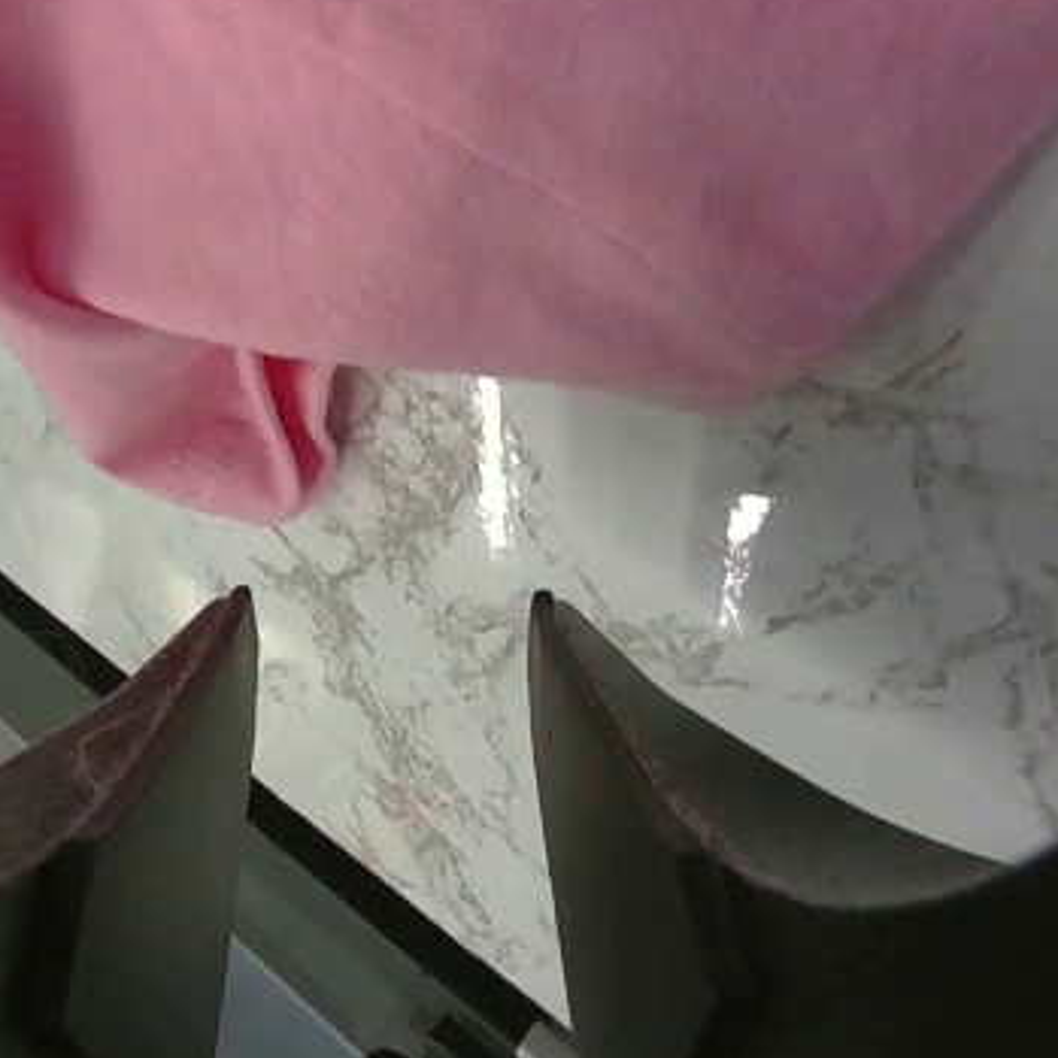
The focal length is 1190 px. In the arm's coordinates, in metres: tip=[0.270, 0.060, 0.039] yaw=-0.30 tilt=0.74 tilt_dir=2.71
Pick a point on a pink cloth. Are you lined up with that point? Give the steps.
Pink cloth: pixel (271, 62)
Where the gripper would land if it went straight down: (550, 486)
Gap right in the image ≈ -0.028 m
Gap up in the image ≈ 0.061 m
Image right, in the arm's axes = (cos(yaw), sin(yaw)) = (cos(-0.30), sin(-0.30)) = (0.955, -0.296)
Image up, in the arm's axes = (-sin(yaw), cos(yaw)) = (0.296, 0.955)
Move = gap right × image right + gap up × image up = -0.028 × (0.955, -0.296) + 0.061 × (0.296, 0.955) = (-0.009, 0.067) m
Target = tip + move = (0.270, 0.060) + (-0.009, 0.067) = (0.261, 0.127) m
Length of the move = √((-0.009)² + 0.067²) = 0.068 m
Lined up (within 0.02 m)? 0.068 ≥ 0.02, so no
